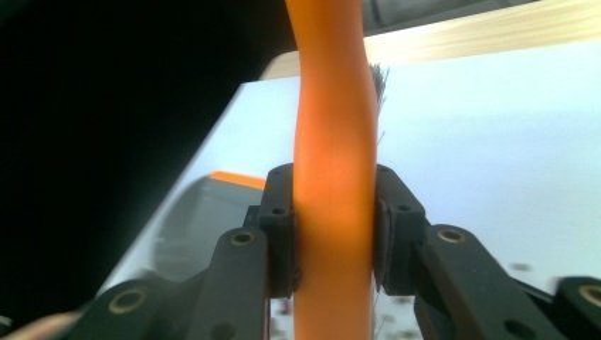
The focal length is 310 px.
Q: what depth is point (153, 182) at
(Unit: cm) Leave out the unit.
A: 74.6
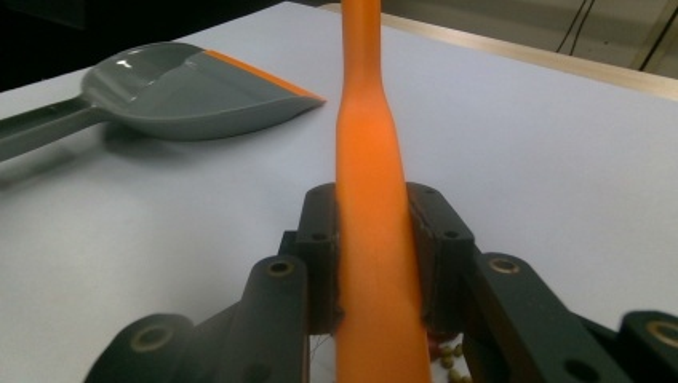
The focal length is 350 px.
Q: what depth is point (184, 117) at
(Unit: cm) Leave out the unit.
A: 23.2
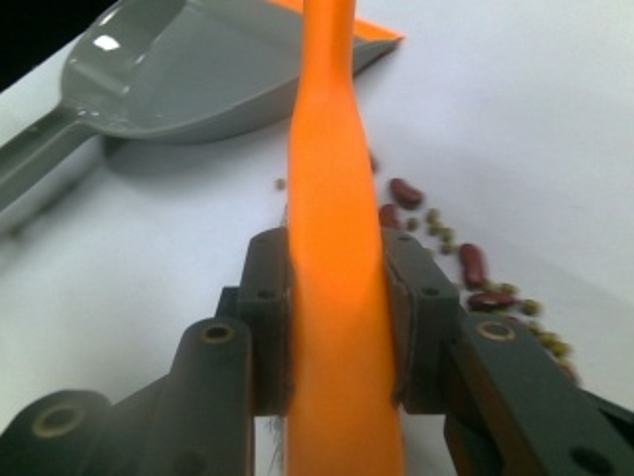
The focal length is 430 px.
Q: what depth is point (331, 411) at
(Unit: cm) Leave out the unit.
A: 7.6
